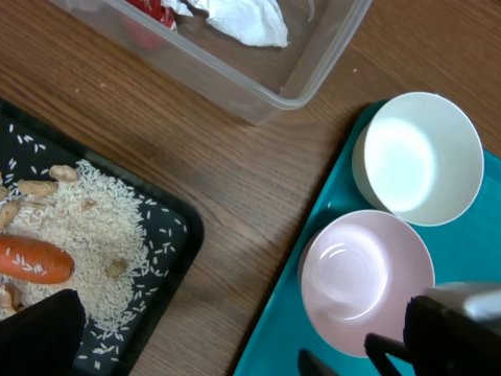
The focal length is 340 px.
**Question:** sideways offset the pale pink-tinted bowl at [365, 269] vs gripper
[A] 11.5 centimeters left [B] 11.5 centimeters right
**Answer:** [B] 11.5 centimeters right

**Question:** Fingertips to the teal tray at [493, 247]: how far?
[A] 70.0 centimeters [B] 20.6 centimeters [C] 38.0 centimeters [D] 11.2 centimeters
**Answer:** [C] 38.0 centimeters

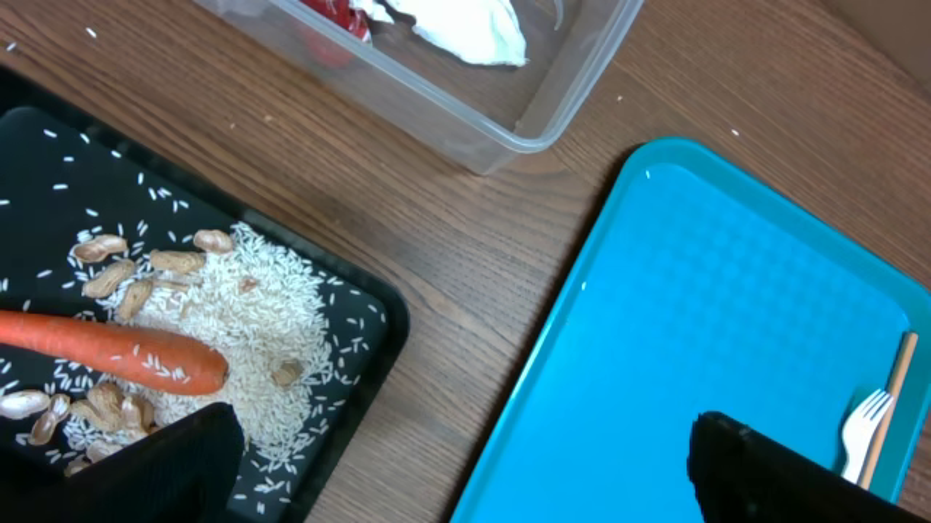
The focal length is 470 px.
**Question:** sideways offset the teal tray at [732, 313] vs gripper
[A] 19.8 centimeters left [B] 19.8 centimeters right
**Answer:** [B] 19.8 centimeters right

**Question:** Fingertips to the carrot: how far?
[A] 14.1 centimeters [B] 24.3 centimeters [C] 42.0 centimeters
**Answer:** [B] 24.3 centimeters

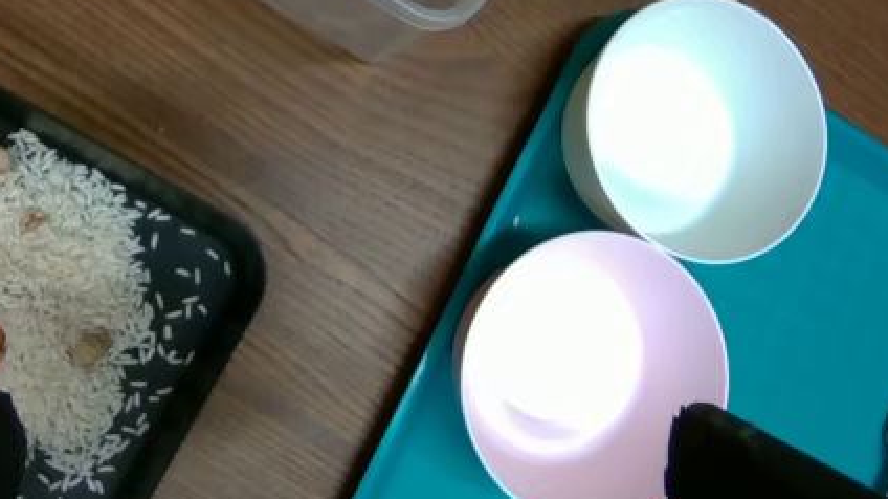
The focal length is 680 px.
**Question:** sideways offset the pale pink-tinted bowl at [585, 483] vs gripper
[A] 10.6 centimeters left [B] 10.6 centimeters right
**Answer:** [B] 10.6 centimeters right

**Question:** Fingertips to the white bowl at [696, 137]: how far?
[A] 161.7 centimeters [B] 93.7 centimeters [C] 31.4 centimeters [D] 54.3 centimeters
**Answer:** [C] 31.4 centimeters

